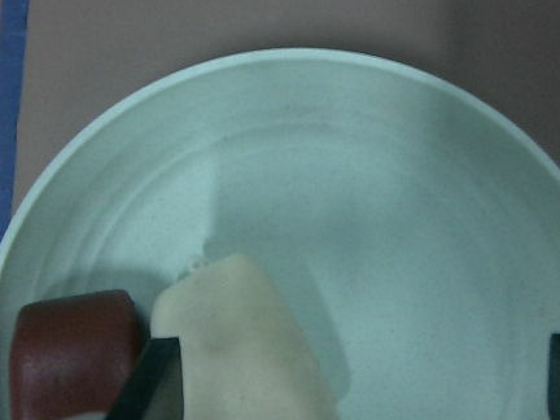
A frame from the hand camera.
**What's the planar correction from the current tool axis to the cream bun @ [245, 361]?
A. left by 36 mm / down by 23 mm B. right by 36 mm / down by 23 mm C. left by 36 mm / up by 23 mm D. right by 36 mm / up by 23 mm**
A

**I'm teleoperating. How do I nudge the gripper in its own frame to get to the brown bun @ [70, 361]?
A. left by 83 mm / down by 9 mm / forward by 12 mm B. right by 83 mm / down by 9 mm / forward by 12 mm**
A

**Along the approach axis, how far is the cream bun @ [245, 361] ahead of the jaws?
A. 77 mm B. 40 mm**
B

